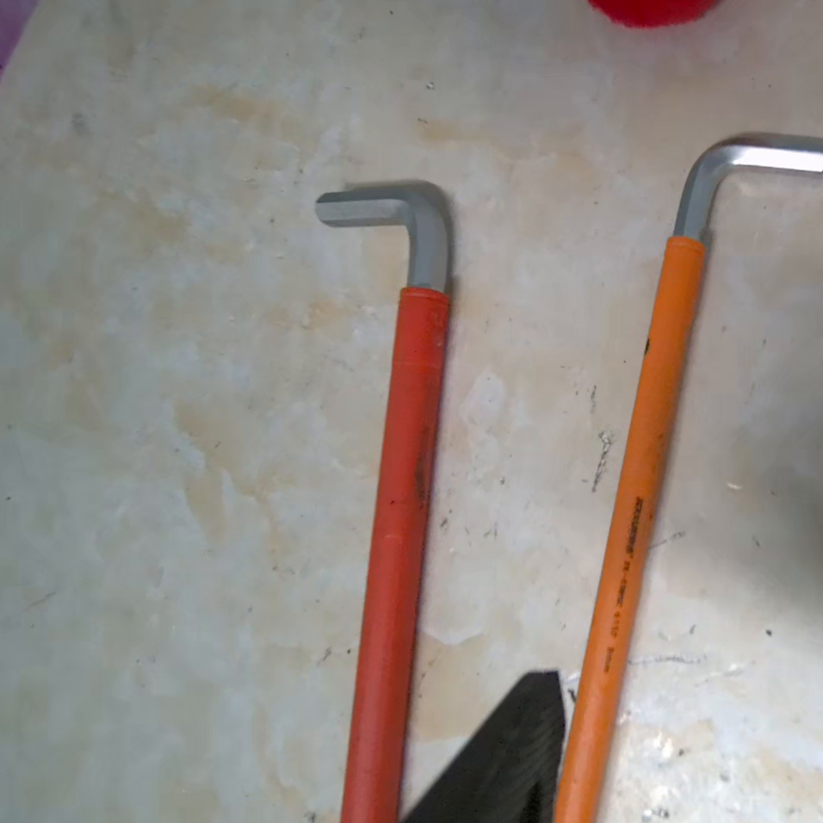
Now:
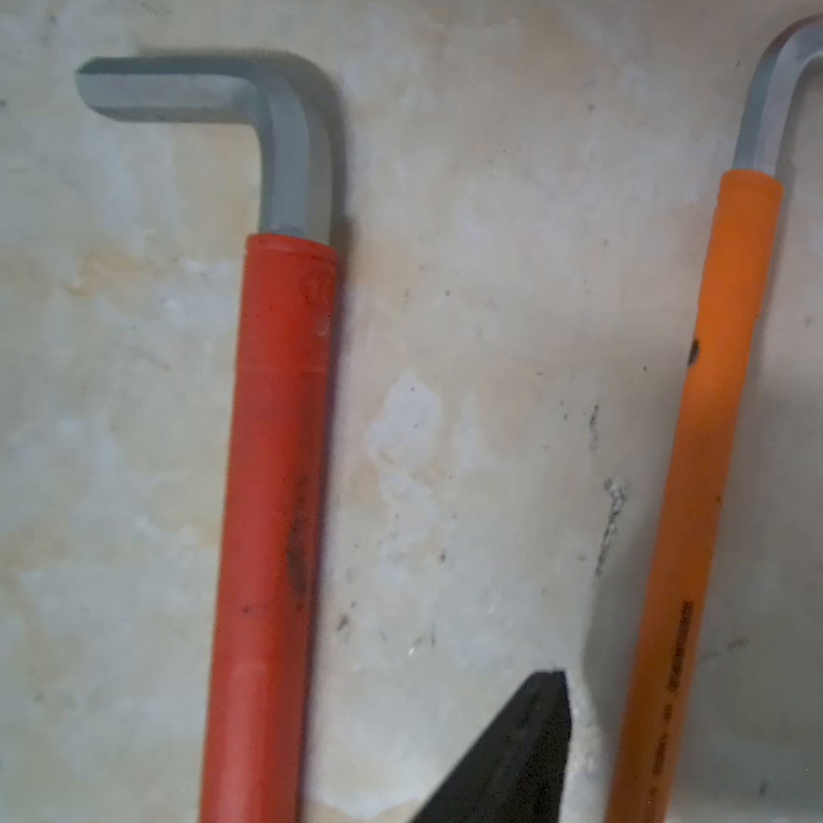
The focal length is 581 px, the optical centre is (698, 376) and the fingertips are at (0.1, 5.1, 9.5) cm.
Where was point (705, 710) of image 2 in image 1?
[657, 578]
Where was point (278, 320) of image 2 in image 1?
[415, 337]
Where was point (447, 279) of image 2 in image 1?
[510, 311]
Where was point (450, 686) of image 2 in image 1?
[504, 562]
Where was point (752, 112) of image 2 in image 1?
[686, 200]
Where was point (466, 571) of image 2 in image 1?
[516, 489]
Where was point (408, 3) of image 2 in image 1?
[493, 148]
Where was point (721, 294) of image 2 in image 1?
[664, 313]
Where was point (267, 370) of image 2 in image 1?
[408, 366]
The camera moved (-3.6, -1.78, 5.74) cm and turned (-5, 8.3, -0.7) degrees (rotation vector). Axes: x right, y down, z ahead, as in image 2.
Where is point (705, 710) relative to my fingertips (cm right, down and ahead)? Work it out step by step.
Match in image 1: (657, 578)
Lens distortion: small
With the camera's turn undone = (657, 578) rotated by (5, -8.3, 0.7) degrees = (571, 525)
Shift in y = 525 - 710 = -185 px
Pixels from centre = 525 - 376 = 149 px
Depth = (focal length * move down - pixels from centre * move ahead) / shift = (581 * (-1.78) - 149 * 5.74) / (-185) = (-1034.18 - 855.26) / (-185) = -1889.44 / (-185) = 10.2 cm
Right of the camera: about 0.1 cm
Down from the camera: about 5.5 cm
From the fingertips = (right, down, depth) - fingertips = (0.1, 5.5, 10.2) - (0.1, 5.1, 9.5) = (0.0, 0.4, 0.7) cm
Between the fingers? yes
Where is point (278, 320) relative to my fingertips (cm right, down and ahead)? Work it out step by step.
Match in image 1: (415, 337)
Lens distortion: small
With the camera's turn undone = (415, 337) rotated by (5, -8.3, 0.7) degrees = (299, 275)
Shift in y = 275 - 320 = -45 px
Pixels from centre = 275 - 376 = -101 px
Depth = (focal length * move down - pixels from centre * move ahead) / shift = (581 * (-1.78) - (-101) * 5.74) / (-45) = (-1034.18 - (-579.74)) / (-45) = -454.44 / (-45) = 10.1 cm
Right of the camera = (x - centre x) * depth / focal length = (278 - 698) * 10.1 / 581 = -7.3 cm
Down from the camera = (y - centre y) * depth / focal length = (320 - 376) * 10.1 / 581 = -1.0 cm
From the fingertips = (right, down, depth) - fingertips = (-7.3, -1.0, 10.1) - (0.1, 5.1, 9.5) = (-7.4, -6.1, 0.6) cm
Between the fingers? no
